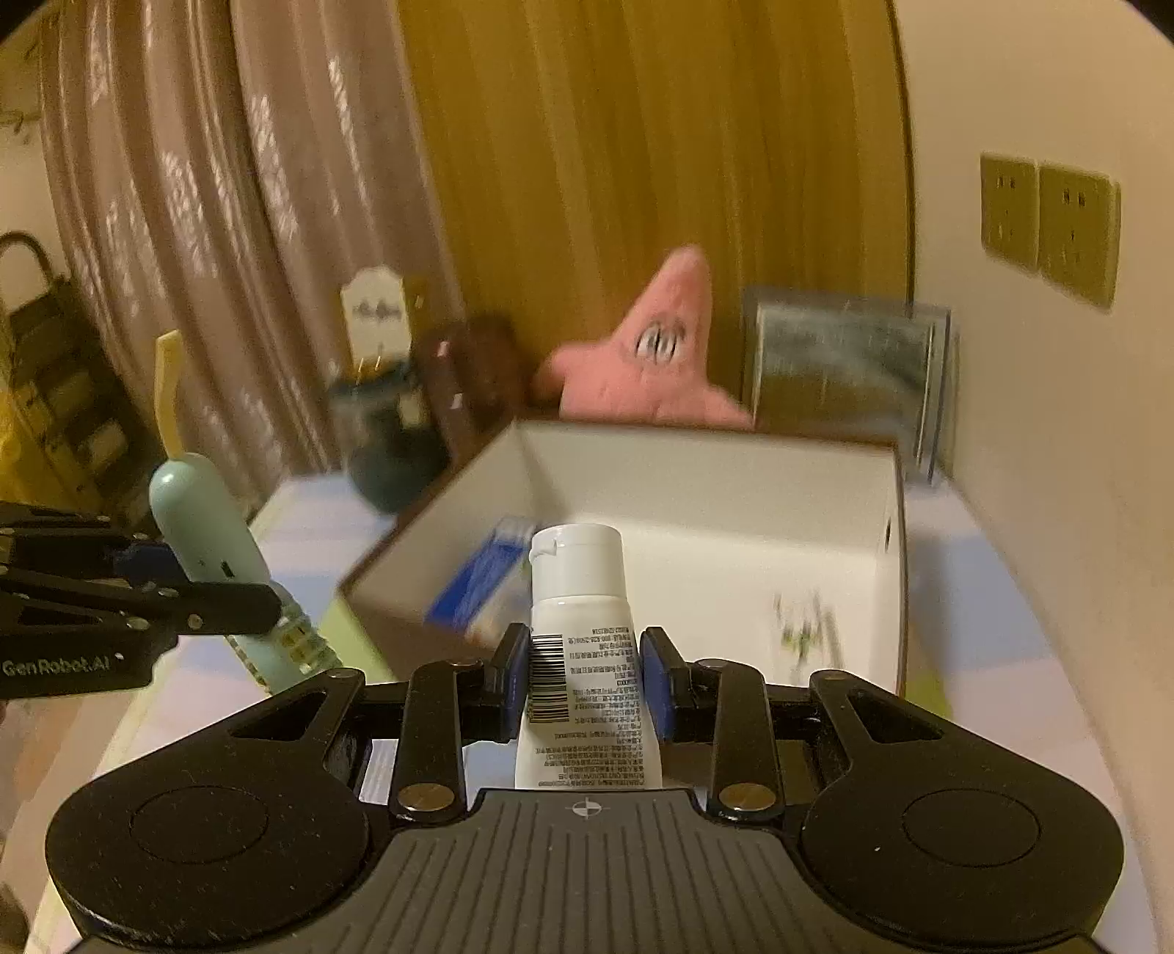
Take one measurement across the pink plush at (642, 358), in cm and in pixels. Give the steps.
Physical span ~ 18.5 cm
Edges: (534, 389), (707, 340)
Apparent span = sqrt((707 - 534)**2 + (389 - 340)**2) = 180 px
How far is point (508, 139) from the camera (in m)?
0.452
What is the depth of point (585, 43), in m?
0.387
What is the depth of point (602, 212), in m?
0.496
